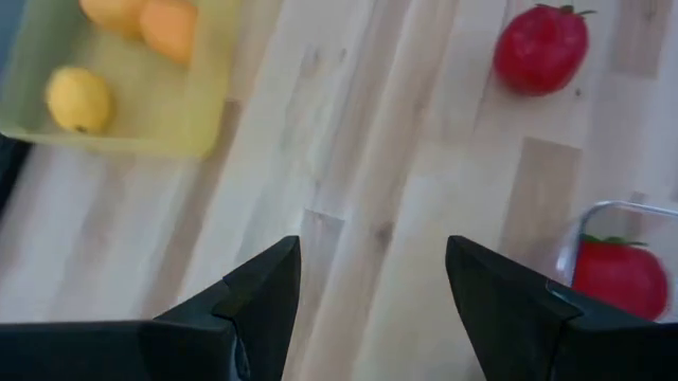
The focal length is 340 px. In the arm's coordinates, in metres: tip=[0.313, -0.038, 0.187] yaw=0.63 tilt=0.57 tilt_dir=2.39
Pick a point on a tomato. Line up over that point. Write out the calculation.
Tomato: pixel (621, 277)
Going straight down, the gripper lands at: (381, 263)
Error right in the image: about 0.149 m
Error up in the image: about -0.011 m
Image right, in the arm's axes = (cos(yaw), sin(yaw)) = (cos(0.63), sin(0.63)) = (0.808, 0.589)
Image up, in the arm's axes = (-sin(yaw), cos(yaw)) = (-0.589, 0.808)
Move = error right * image right + error up * image up = 0.149 * (0.808, 0.589) + (-0.011) * (-0.589, 0.808) = (0.127, 0.079) m
New position = tip + move = (0.313, -0.038) + (0.127, 0.079) = (0.440, 0.041) m
Length of the move = sqrt(0.127^2 + 0.079^2) = 0.150 m
Lined up before moving (within 0.02 m)? 0.150 >= 0.02, so no
